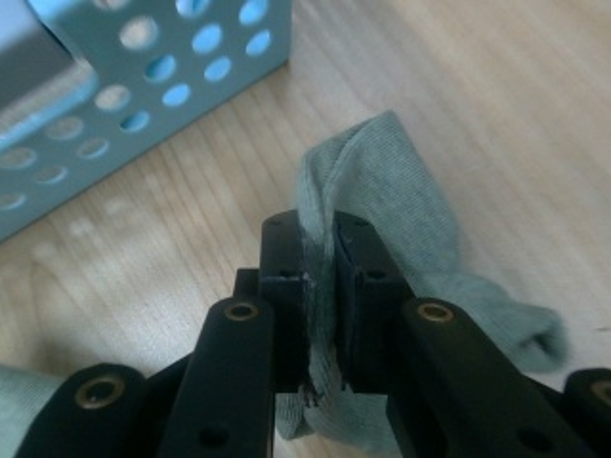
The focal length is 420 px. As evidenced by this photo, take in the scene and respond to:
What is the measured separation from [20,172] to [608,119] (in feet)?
0.611

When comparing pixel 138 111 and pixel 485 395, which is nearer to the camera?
pixel 485 395

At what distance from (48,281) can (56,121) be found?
62 millimetres

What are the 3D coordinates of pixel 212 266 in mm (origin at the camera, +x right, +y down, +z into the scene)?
(-31, 12, 136)

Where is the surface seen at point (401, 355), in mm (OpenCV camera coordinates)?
(16, 21, 71)

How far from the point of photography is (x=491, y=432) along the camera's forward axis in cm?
4.9

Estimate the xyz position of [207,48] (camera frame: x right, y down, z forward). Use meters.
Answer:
(-0.028, -0.050, 0.114)

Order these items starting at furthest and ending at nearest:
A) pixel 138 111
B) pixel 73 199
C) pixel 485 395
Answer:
pixel 73 199 → pixel 138 111 → pixel 485 395

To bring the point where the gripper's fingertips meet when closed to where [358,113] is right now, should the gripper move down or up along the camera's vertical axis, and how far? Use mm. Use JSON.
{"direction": "up", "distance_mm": 47}

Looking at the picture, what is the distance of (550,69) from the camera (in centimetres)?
15.1

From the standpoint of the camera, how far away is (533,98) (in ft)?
0.487

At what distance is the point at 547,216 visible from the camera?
0.461ft

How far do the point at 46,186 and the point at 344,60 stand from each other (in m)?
0.109

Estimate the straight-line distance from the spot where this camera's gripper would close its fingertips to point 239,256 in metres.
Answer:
0.032

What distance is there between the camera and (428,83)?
0.489 ft

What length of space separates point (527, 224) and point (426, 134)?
44mm

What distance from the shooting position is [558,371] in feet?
0.349

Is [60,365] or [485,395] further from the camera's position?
[60,365]

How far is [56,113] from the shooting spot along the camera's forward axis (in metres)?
0.097

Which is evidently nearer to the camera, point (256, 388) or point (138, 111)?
point (256, 388)

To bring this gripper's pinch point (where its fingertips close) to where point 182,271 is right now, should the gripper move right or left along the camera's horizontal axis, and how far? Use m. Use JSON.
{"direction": "left", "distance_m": 0.041}

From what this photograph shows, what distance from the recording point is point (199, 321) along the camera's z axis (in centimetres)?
13.2

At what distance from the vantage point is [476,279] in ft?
0.347

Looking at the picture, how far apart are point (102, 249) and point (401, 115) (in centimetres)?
11.3

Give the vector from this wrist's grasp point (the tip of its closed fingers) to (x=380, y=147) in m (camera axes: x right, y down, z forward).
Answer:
(0.020, -0.028, 0.000)

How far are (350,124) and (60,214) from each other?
106 mm

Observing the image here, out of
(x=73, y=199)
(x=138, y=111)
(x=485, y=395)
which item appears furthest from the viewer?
(x=73, y=199)
